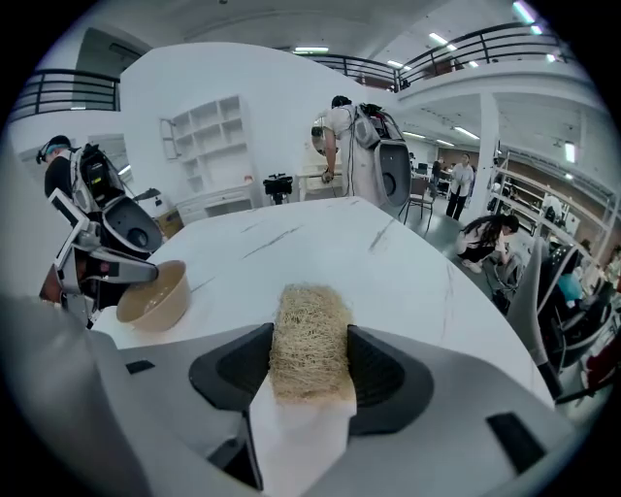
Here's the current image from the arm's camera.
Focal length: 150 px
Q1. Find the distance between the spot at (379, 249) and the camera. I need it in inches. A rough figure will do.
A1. approximately 10 in

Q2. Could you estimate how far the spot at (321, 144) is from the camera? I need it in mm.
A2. approximately 1784 mm

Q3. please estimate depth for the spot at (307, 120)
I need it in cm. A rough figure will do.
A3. approximately 160 cm

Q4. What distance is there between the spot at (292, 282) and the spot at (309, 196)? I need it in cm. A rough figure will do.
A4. approximately 180 cm

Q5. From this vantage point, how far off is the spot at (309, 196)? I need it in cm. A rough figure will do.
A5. approximately 184 cm

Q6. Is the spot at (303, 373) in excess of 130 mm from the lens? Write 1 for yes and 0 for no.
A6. 0

